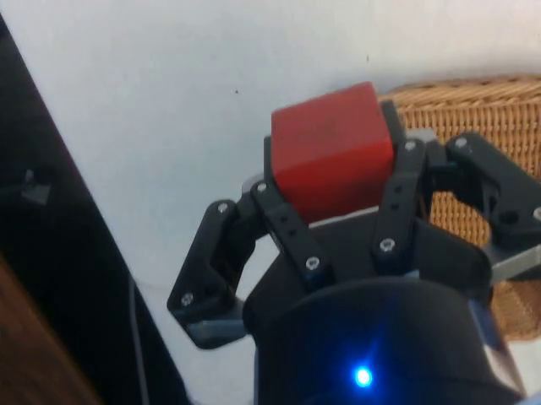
Depth of pixel (144,183) from the viewer?
Answer:
It's 52.6cm away.
What's the distance to pixel (124,280) from the camera position?
Answer:
Pixel (124,280) sits about 168.8cm away.
What distance separates pixel (122,95) from the camera?
Answer:
Roughly 45.8cm.
How far away from the viewer does pixel (176,26) sit?
Answer:
It's about 40.9cm away.
